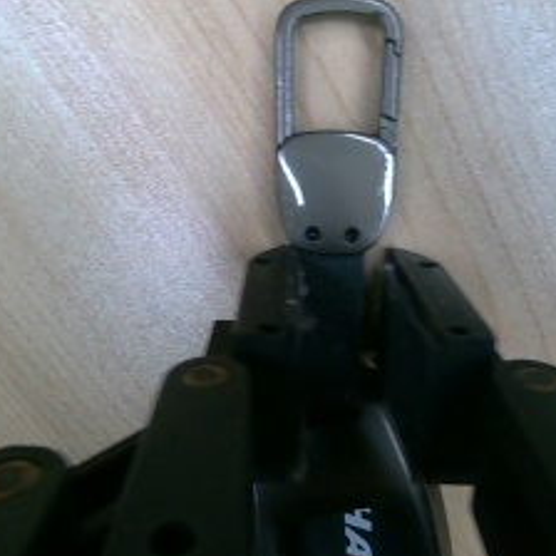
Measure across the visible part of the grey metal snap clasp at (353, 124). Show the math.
Real size ≈ 2.1 cm
Edge pixels: (279, 124), (395, 124)
Size in the image = 395 - 279 = 116 px
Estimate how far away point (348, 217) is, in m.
0.08
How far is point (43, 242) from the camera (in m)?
0.10
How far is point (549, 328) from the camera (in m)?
0.11
